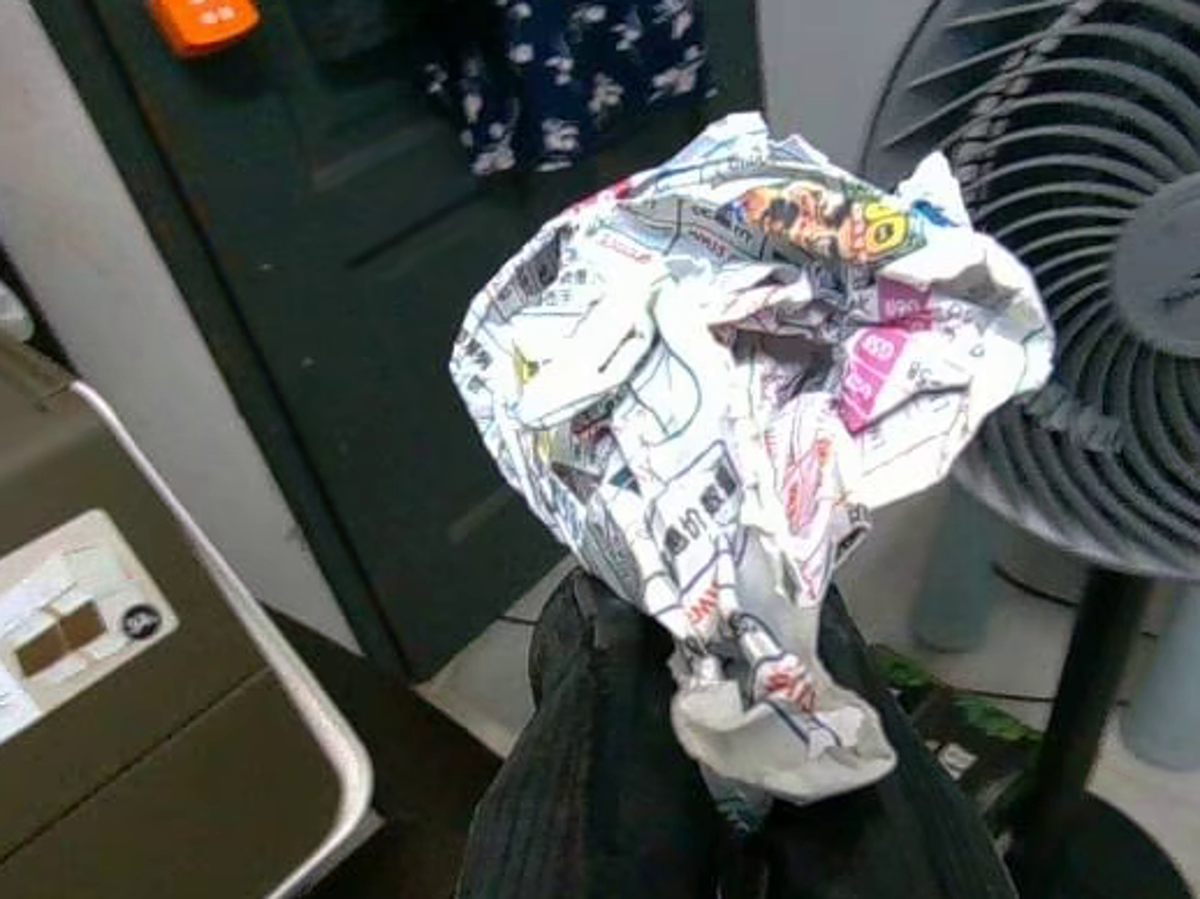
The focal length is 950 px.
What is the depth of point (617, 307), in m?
0.08
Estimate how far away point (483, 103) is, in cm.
88.3
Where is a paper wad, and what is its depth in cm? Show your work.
Position in the image: (747, 346)
Endpoints: (598, 576), (1034, 289)
Apparent size = √((1034 - 598)² + (576 - 289)²) = 522 px
Physical size ≈ 4.3 cm
Distance = focal length × physical size / apparent size = 950 × 4.3 / 522 = 7.8 cm
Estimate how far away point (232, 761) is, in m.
0.34
